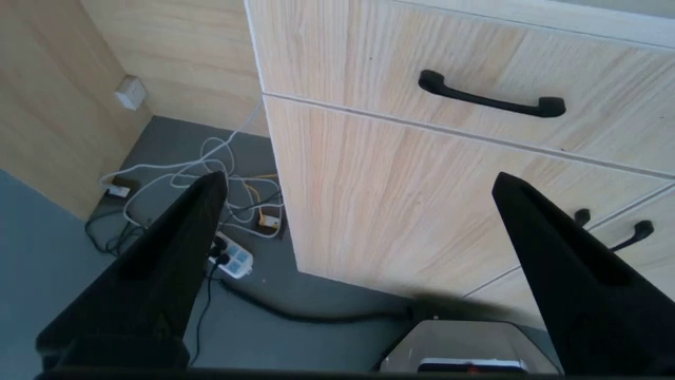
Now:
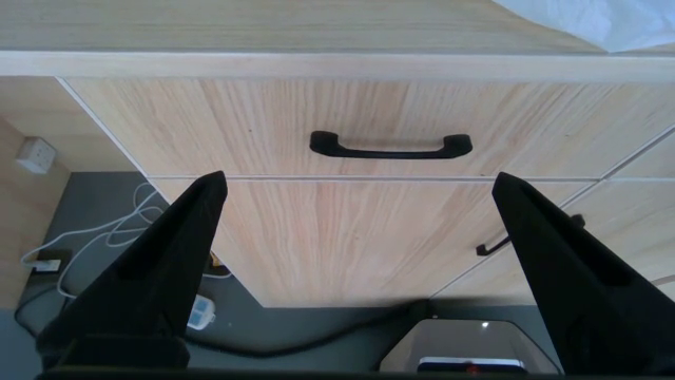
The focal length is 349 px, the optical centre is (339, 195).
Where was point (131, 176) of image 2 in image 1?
[202, 129]
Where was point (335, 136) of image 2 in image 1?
[442, 78]
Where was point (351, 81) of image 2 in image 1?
[477, 21]
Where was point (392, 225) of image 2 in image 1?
[457, 194]
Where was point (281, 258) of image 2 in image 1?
[339, 211]
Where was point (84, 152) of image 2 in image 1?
[170, 98]
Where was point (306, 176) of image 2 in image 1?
[399, 119]
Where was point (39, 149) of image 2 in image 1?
[135, 87]
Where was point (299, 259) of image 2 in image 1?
[355, 216]
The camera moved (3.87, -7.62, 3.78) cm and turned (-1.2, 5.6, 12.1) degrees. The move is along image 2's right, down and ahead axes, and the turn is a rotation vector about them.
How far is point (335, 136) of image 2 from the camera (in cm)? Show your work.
Same point in image 1: (442, 78)
Lens distortion: small
With the camera's turn undone = (442, 78) rotated by (1.2, -5.6, -12.1) degrees = (380, 57)
Shift in y = 57 − 136 = -79 px
Pixels from centre = 57 − 195 = -138 px
Depth = (focal length × move down − pixels from centre × move ahead) ÷ shift = (349 × (-7.62) − (-138) × 3.78) ÷ (-79) = (-2659.38 − (-521.64)) ÷ (-79) = -2137.74 ÷ (-79) = 27.1 cm
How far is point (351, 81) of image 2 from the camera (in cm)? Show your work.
Same point in image 1: (477, 21)
Lens distortion: small
With the camera's turn undone = (477, 21) rotated by (1.2, -5.6, -12.1) degrees = (401, -4)
Shift in y = -4 − 81 = -85 px
Pixels from centre = -4 − 195 = -199 px
Depth = (focal length × move down − pixels from centre × move ahead) ÷ shift = (349 × (-7.62) − (-199) × 3.78) ÷ (-85) = (-2659.38 − (-752.22)) ÷ (-85) = -1907.16 ÷ (-85) = 22.4 cm
